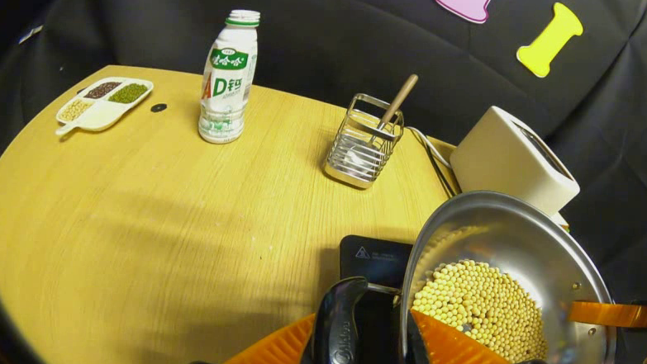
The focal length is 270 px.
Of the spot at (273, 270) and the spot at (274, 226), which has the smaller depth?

the spot at (273, 270)

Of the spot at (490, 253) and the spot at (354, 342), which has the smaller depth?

the spot at (354, 342)

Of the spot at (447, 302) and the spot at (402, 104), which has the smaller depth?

the spot at (447, 302)

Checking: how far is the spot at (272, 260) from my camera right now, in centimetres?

24.7 centimetres

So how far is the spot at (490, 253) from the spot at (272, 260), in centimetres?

22.5 centimetres

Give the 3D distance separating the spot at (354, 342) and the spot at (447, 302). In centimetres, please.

13.8 centimetres

